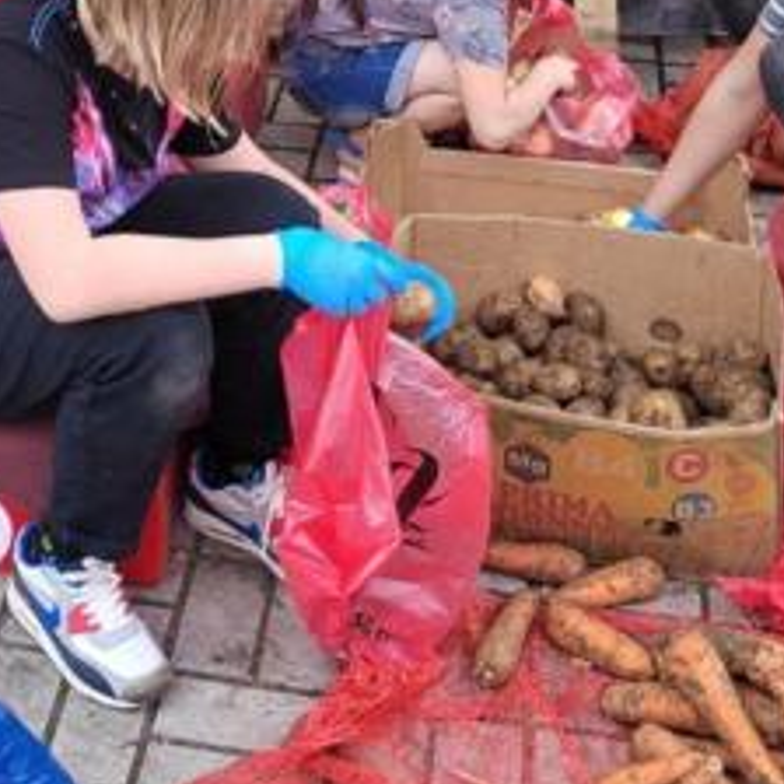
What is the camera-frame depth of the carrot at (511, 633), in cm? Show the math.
Opposite edges: (524, 589), (486, 688)
Physical size across the view ≈ 15.8 cm
Apparent size = √((524 − 486)² + (688 − 589)²) = 106 px
Focal length ≈ 1830 px
Depth = focal length × physical size ÷ apparent size = 1830 × 15.8 ÷ 106 = 272.8 cm
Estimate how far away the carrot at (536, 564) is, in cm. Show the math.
Opposite edges: (484, 559), (588, 568)
Physical size across the view ≈ 16.6 cm
Apparent size = √((588 − 484)² + (568 − 559)²) = 104 px
Depth = focal length × physical size ÷ apparent size = 1830 × 16.6 ÷ 104 = 292.1 cm
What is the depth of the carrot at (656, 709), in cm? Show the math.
Opposite edges: (601, 706), (706, 722)
Physical size across the view ≈ 15.2 cm
Apparent size = √((706 − 601)² + (722 − 706)²) = 106 px
Depth = focal length × physical size ÷ apparent size = 1830 × 15.2 ÷ 106 = 262.4 cm
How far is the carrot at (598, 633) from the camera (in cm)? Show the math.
Opposite edges: (542, 613), (654, 668)
Physical size across the view ≈ 18.7 cm
Apparent size = √((654 − 542)² + (668 − 613)²) = 125 px
Depth = focal length × physical size ÷ apparent size = 1830 × 18.7 ÷ 125 = 273.8 cm
